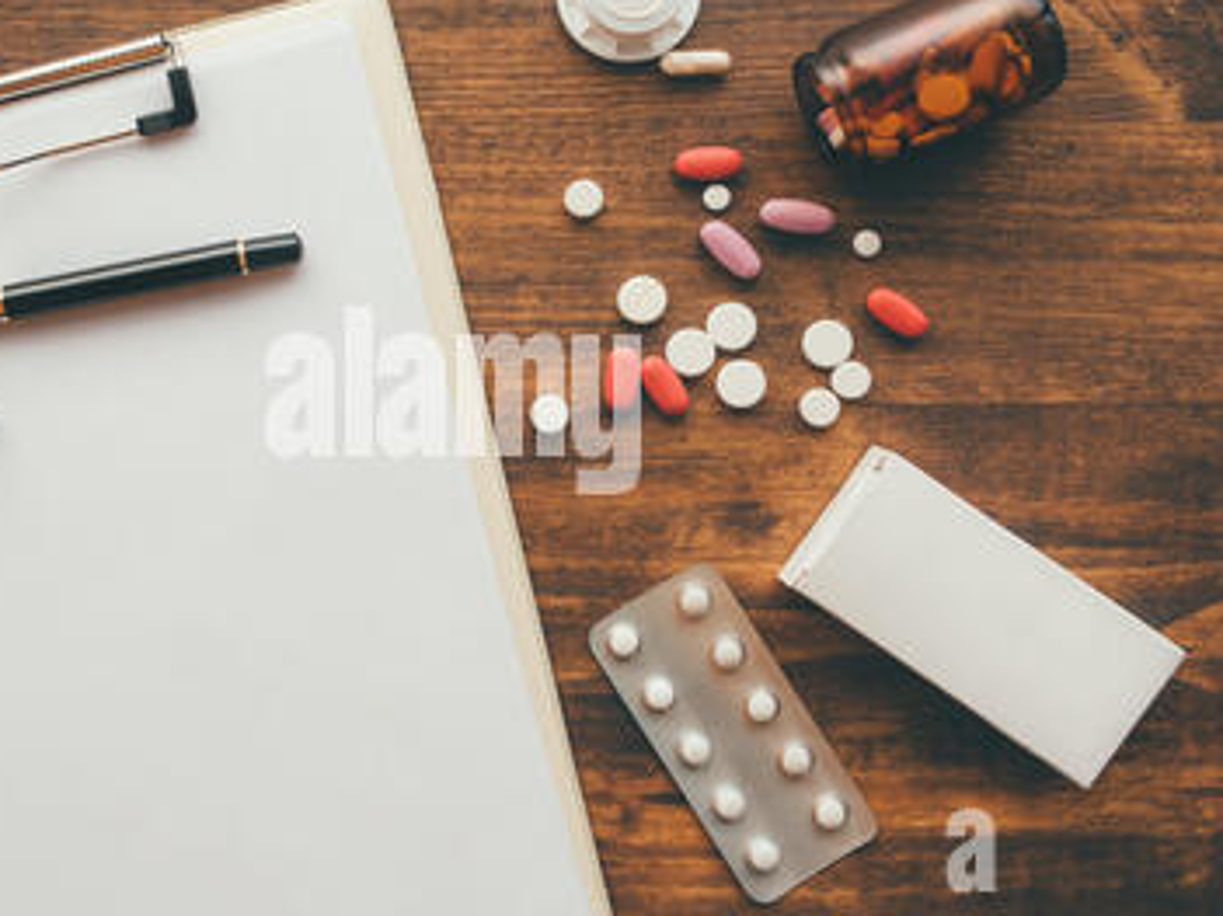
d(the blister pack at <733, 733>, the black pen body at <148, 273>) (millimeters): 193
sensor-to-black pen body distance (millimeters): 480
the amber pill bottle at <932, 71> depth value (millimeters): 481
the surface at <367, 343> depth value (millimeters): 488
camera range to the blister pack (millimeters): 495
